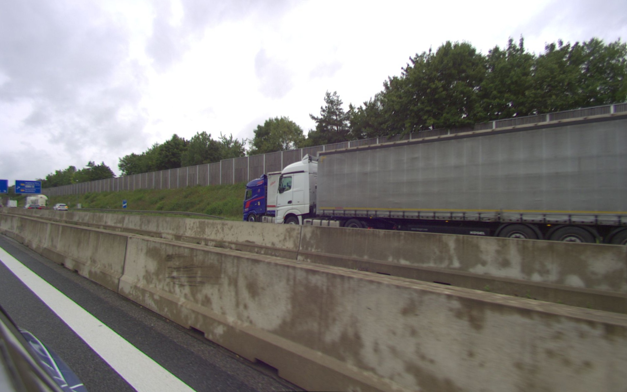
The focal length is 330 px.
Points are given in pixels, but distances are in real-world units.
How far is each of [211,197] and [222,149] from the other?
17686 millimetres

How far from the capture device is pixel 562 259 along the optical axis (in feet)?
15.6

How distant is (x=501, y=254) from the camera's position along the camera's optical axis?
5253mm

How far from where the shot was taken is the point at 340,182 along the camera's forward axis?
46.8ft

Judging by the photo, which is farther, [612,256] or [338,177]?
[338,177]

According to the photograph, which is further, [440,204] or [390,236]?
[440,204]

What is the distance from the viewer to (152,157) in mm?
78251

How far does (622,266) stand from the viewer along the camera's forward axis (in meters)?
4.33

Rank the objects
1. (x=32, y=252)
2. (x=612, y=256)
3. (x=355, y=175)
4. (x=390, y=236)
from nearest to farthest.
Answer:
1. (x=612, y=256)
2. (x=390, y=236)
3. (x=32, y=252)
4. (x=355, y=175)

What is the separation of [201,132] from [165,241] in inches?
2338

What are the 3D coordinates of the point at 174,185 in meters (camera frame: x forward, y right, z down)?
(70.28, -28.92, -1.97)

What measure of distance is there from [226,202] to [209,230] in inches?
1438

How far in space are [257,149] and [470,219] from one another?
153 ft

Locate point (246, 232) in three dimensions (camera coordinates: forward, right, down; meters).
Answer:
(9.65, -1.84, 1.07)

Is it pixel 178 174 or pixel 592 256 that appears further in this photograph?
pixel 178 174

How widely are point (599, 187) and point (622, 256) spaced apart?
570cm

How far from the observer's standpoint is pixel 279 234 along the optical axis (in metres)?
8.71

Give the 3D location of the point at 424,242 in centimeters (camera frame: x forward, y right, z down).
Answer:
(614, 219, 86)

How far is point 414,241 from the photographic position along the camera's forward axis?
6.28 metres

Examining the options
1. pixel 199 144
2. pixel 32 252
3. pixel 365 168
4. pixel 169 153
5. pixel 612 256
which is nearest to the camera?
pixel 612 256

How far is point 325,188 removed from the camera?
14814mm

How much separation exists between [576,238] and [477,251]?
4.34 feet

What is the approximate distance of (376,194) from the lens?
1304 cm
